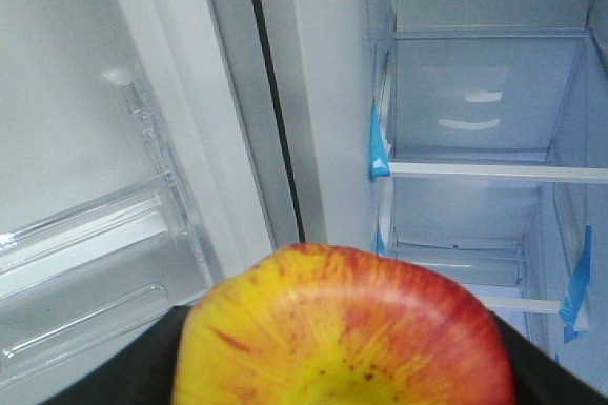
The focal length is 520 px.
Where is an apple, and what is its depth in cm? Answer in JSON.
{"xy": [338, 364], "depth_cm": 8.2}
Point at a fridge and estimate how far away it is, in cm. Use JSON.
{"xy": [464, 129], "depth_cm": 97.0}
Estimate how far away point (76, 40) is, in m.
0.256
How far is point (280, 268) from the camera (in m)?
0.092
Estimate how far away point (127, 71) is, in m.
0.267
